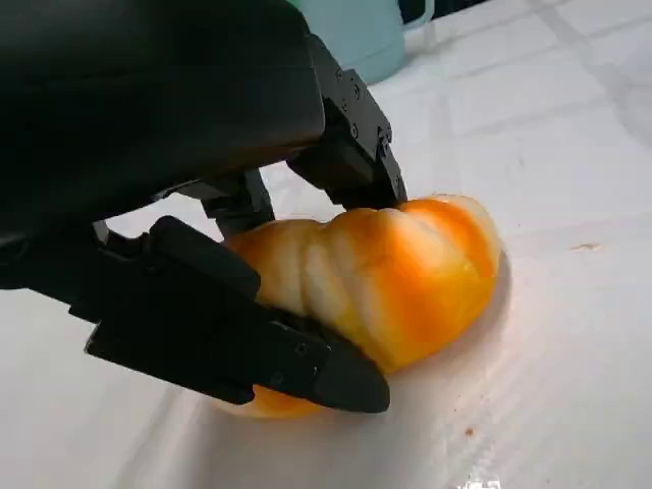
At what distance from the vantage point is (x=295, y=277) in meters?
0.12

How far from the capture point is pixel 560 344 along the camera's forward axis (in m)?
0.12

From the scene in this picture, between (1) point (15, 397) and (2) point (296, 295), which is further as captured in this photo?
(1) point (15, 397)

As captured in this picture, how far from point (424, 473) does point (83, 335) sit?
204 mm

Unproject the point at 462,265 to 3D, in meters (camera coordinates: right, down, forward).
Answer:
(0.040, 0.006, 0.124)

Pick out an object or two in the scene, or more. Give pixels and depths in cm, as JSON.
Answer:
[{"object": "bread roll", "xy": [392, 280], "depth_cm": 11.9}]

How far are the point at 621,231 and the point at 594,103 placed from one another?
0.10 metres

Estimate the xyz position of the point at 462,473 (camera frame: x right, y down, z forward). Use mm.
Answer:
(35, 61, 106)

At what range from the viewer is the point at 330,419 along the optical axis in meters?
0.13

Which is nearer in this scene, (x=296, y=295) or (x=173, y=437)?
(x=296, y=295)

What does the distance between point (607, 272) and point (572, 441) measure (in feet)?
0.20

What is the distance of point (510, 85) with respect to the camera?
0.26 metres

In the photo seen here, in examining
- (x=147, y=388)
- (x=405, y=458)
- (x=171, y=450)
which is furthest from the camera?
(x=147, y=388)

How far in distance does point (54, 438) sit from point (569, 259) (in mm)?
220

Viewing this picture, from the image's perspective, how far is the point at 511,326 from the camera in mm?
131

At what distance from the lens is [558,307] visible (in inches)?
5.12

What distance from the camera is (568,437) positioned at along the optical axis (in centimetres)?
10.2

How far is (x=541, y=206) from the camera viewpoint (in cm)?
16.7
